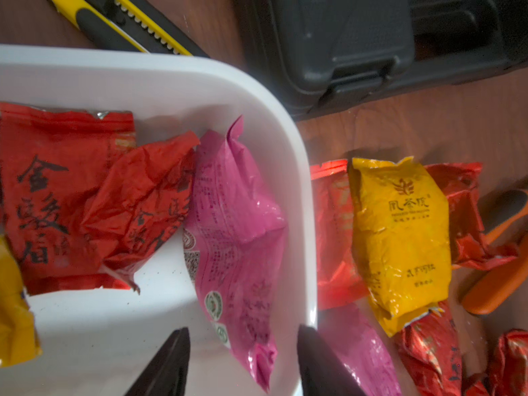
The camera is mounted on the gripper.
(1) After releasing the yellow sachet at pixel x=401, y=230, which way in the camera image should the wrist move to get to the pink sachet at pixel x=235, y=222, left or right?
Solution: Left.
(2) To put the white storage box at pixel x=103, y=331 dead centre, is aiming the camera a bit more to the right the correct fix?
Solution: No.
(3) Consider two statements: the pink sachet at pixel x=235, y=222 is to the right of the yellow sachet at pixel x=401, y=230, and the pink sachet at pixel x=235, y=222 is to the left of the yellow sachet at pixel x=401, y=230. Which statement fails, the first claim or the second claim?
Solution: The first claim.
